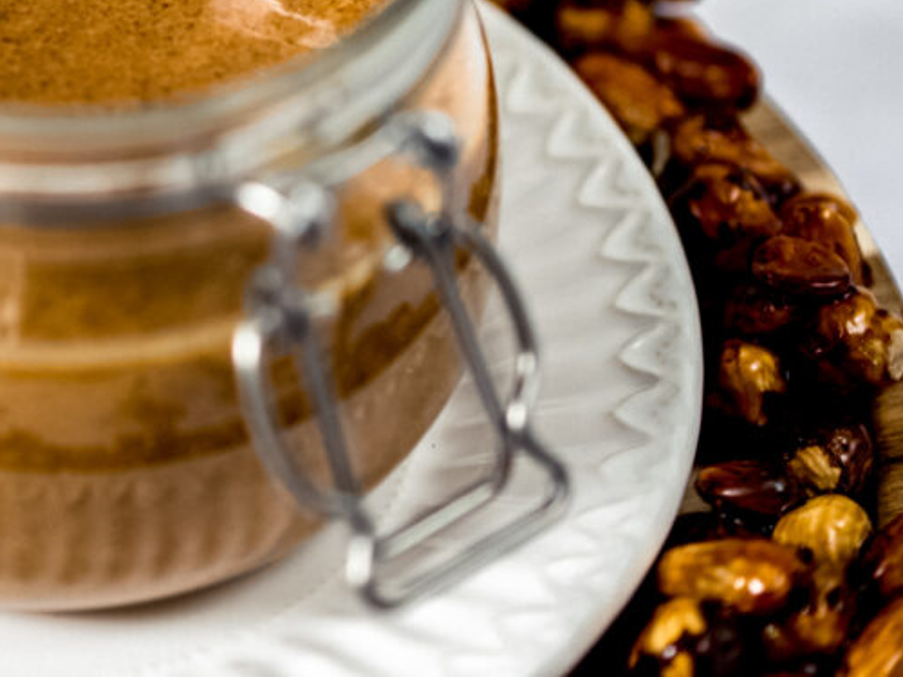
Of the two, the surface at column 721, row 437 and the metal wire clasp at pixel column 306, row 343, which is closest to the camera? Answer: The metal wire clasp at pixel column 306, row 343
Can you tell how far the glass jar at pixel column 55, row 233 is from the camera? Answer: Roughly 313 mm
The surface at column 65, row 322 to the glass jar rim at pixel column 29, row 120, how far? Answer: Roughly 26 mm
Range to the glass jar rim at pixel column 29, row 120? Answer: Roughly 303 mm
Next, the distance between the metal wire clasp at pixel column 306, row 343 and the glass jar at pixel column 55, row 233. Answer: Roughly 28 mm
